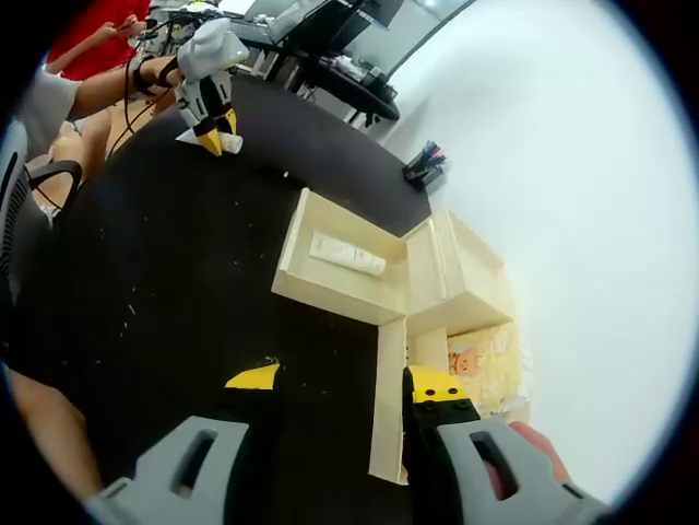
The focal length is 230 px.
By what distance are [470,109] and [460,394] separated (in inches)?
35.59

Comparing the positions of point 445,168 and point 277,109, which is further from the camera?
point 445,168

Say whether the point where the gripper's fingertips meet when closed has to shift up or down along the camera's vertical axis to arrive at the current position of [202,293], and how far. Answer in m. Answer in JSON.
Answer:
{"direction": "up", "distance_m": 0.023}

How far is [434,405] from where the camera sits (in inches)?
2.90

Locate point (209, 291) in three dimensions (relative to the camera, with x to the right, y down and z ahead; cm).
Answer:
(-14.3, 3.1, 21.0)

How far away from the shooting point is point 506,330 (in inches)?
10.48

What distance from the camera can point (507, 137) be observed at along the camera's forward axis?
0.45m

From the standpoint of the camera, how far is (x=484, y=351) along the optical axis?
0.893 ft

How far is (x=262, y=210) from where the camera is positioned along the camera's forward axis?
0.30 meters

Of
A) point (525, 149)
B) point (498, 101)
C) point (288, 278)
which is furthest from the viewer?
point (498, 101)

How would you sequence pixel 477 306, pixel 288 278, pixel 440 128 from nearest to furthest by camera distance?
1. pixel 288 278
2. pixel 477 306
3. pixel 440 128

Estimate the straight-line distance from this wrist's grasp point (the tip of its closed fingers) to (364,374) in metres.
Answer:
0.17

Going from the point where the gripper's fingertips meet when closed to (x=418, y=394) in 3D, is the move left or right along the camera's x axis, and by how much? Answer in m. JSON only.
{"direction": "right", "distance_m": 0.019}

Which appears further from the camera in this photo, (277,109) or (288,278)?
(277,109)

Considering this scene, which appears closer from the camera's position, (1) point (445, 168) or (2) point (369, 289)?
(2) point (369, 289)

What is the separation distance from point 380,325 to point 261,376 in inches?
9.87

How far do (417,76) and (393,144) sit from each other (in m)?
0.77

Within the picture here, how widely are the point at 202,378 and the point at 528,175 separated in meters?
0.66

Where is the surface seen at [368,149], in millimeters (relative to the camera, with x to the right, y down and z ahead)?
(62, -320, 601)

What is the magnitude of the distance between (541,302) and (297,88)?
1.21 metres

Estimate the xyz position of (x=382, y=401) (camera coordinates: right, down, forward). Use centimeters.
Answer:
(4.5, 17.4, 24.9)

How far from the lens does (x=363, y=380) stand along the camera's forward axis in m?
0.27

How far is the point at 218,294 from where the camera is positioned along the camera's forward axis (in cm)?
21.6

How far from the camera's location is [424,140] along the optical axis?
0.82 meters

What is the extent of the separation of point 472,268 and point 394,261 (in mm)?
128

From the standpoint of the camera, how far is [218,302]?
212 mm

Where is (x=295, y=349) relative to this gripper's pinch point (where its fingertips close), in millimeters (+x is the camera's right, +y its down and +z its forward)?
(-68, 41, 111)
